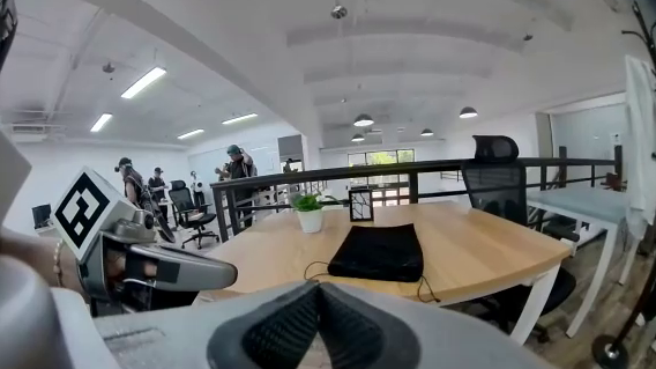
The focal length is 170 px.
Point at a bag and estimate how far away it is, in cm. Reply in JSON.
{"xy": [378, 251], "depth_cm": 47.4}
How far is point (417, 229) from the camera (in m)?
0.60
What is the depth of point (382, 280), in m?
0.35
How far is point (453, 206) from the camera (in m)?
0.82
